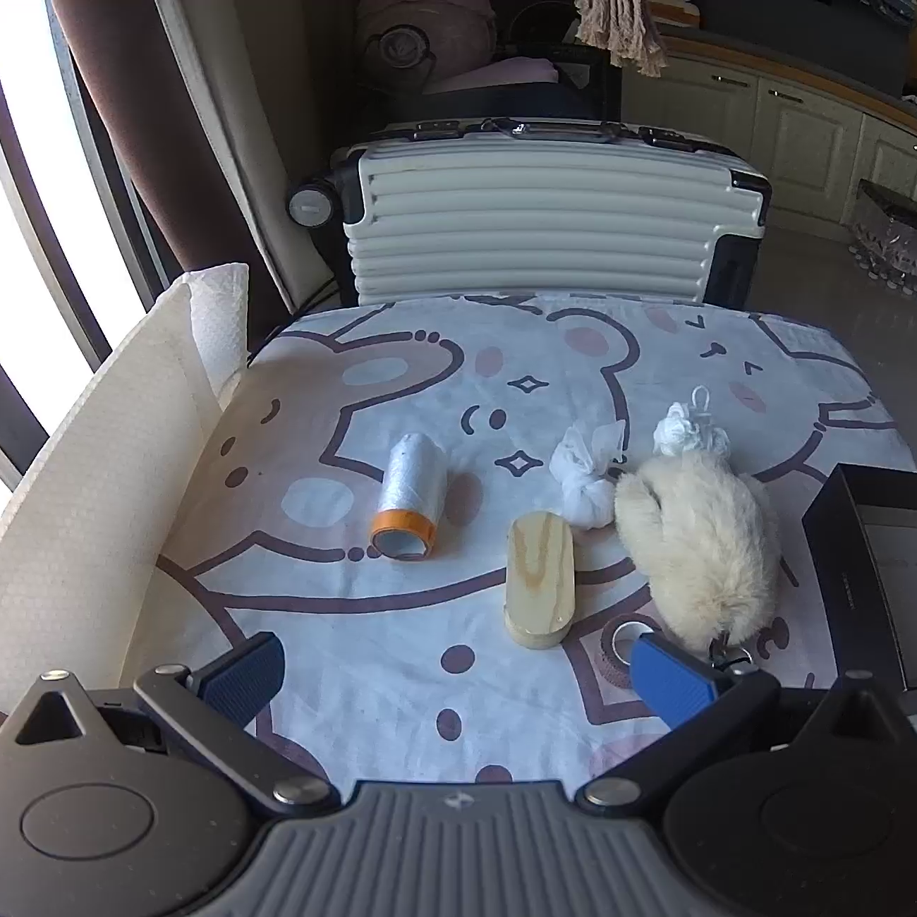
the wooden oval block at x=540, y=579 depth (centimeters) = 33
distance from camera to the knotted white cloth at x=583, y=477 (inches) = 15
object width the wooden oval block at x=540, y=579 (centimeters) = 4
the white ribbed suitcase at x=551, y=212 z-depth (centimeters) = 49
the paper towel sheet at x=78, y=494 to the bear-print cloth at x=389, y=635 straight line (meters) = 0.24
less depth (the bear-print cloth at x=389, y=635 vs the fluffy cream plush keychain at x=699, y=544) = fluffy cream plush keychain
